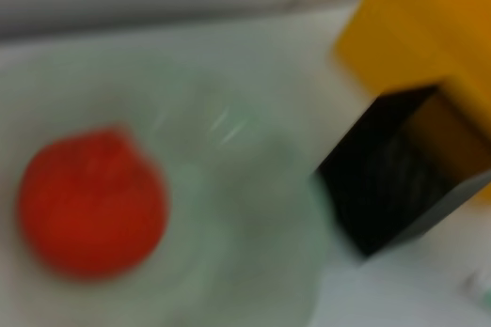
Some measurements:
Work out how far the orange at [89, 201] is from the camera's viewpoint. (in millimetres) 279
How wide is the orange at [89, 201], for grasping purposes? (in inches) 3.0
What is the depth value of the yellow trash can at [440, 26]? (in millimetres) 456
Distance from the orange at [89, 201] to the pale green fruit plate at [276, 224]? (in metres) 0.130
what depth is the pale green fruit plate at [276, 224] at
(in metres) 0.361
